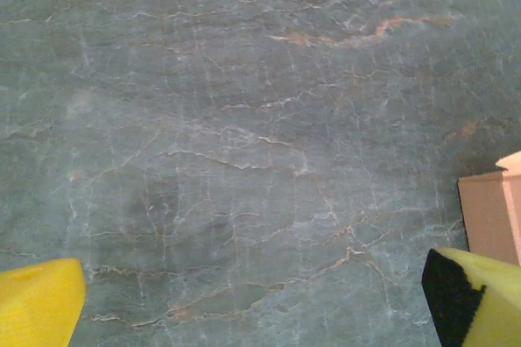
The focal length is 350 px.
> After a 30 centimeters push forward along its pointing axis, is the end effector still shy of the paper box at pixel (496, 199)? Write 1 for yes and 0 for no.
0
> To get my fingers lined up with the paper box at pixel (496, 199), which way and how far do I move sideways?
Right by 17.5 centimeters.
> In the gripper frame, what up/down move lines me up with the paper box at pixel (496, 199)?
Down by 7.3 centimeters.
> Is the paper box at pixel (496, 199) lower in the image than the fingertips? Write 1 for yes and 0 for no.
0.
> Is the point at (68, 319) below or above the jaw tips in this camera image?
Below.
